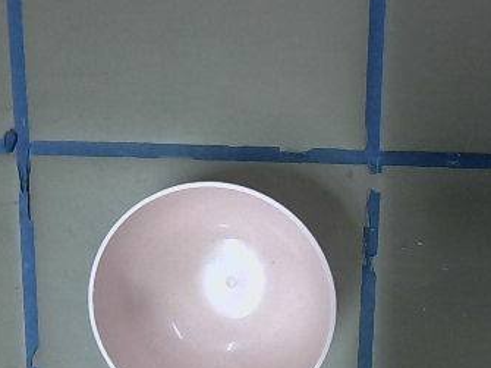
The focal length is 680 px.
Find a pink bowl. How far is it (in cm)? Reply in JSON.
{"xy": [213, 288], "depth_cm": 46.5}
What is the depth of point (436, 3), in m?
0.430
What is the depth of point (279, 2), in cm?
43.6
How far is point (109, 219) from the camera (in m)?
0.471
